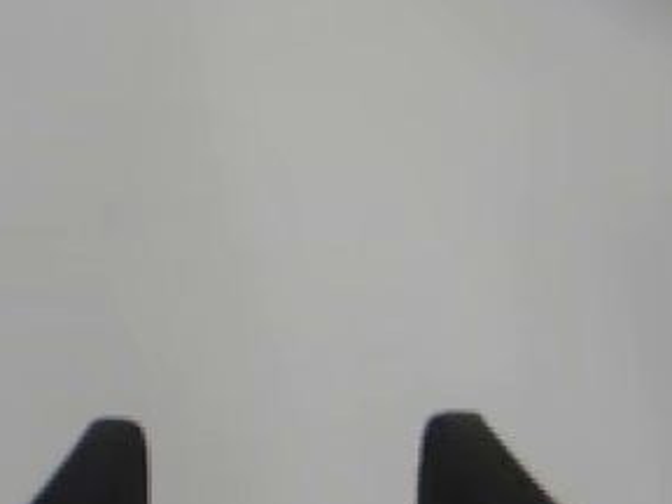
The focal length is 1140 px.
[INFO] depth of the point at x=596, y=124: 48 centimeters
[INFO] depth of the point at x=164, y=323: 43 centimeters
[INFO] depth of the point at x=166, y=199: 46 centimeters
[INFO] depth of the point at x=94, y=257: 45 centimeters
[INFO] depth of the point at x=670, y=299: 42 centimeters
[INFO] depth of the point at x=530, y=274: 43 centimeters
